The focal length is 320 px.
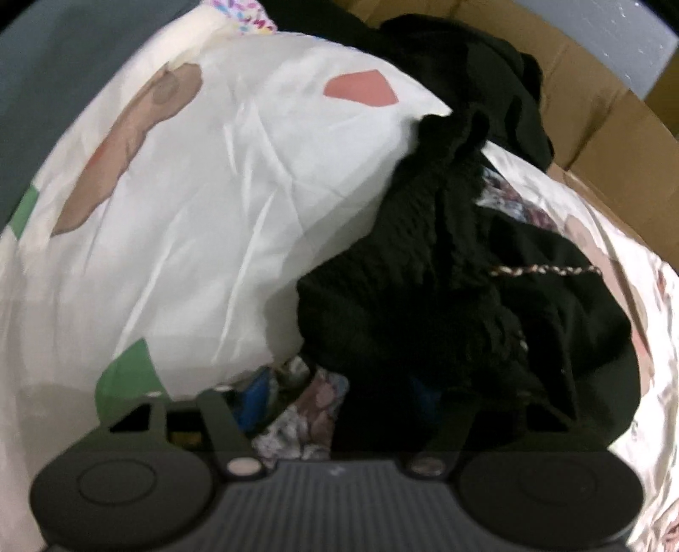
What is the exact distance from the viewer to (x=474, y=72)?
10.59 inches

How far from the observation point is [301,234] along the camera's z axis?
0.604ft

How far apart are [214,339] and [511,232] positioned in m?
0.222

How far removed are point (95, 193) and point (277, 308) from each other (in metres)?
0.160

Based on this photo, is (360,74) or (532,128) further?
(532,128)

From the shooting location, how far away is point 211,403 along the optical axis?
8.5cm

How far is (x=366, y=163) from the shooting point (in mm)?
202

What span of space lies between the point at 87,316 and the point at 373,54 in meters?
0.405

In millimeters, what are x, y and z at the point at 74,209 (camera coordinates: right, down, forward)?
(-190, -65, 160)

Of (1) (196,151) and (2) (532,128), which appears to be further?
(2) (532,128)

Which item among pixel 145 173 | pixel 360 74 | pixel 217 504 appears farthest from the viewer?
pixel 360 74

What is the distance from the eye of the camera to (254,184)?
0.594 ft

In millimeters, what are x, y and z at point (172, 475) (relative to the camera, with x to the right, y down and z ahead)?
(-34, 36, 51)

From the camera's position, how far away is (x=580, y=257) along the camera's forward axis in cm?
21.7

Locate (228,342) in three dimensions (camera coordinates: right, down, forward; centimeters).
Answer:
(-5.9, 2.2, 16.0)

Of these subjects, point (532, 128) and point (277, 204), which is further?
point (532, 128)

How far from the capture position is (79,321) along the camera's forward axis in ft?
0.470

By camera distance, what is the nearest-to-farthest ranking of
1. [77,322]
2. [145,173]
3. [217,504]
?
[217,504] → [77,322] → [145,173]

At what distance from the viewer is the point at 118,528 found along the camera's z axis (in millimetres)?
33

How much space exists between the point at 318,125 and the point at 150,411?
19.8 cm

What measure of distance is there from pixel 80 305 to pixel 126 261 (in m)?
0.042

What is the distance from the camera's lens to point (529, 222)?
0.241m
